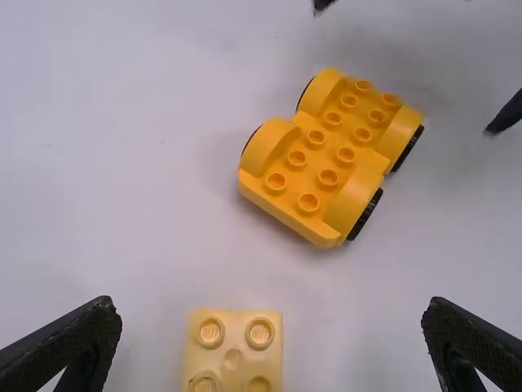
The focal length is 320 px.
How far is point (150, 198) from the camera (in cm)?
15.1
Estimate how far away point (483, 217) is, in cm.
16.1
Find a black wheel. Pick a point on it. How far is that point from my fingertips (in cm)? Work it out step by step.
Where the fingertips would meet: pixel (269, 314), depth ≈ 9.5 cm
Black wheel: pixel (373, 202), depth ≈ 12.9 cm
Forward = object depth - fingertip depth = 12.9 - 9.5 = 3.4 cm
Right of the fingertips ≈ 4.3 cm
Down from the fingertips ≈ -3.3 cm
Total distance = √(forward² + right² + down²) = √(3.4² + 4.3² + (-3.3)²) = 6.4 cm
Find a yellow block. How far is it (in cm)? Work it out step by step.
Pixel: (234, 347)
Opposite edges: (187, 350), (281, 350)
Size in pixels = 281 - 187 = 94 px
True size ≈ 3.1 cm
Distance = focal length × true size / size in pixels = 320 × 3.1 / 94 = 10.6 cm
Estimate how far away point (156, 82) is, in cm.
19.1
